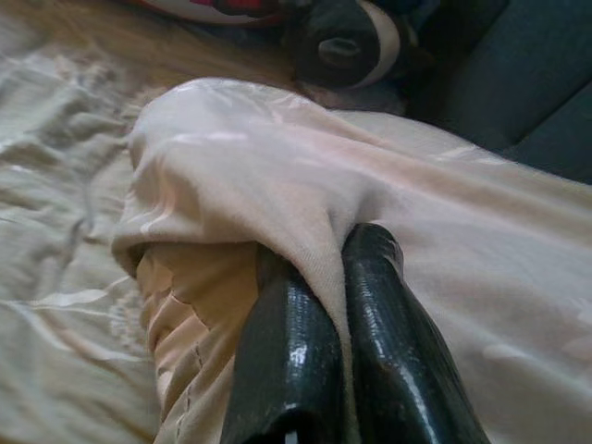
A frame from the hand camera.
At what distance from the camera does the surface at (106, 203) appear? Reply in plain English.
The camera is 42.1 cm from the surface at (106, 203).

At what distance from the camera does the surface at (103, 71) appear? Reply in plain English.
The camera is 54.1 cm from the surface at (103, 71).

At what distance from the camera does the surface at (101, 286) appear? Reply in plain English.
The camera is 32.9 cm from the surface at (101, 286).

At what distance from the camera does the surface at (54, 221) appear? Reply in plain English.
The camera is 38.1 cm from the surface at (54, 221).

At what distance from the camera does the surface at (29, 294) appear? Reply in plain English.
The camera is 31.5 cm from the surface at (29, 294).

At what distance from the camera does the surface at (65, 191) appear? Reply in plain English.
The camera is 40.8 cm from the surface at (65, 191).

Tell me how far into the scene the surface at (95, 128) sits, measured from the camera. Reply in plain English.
Looks like 47.7 cm.

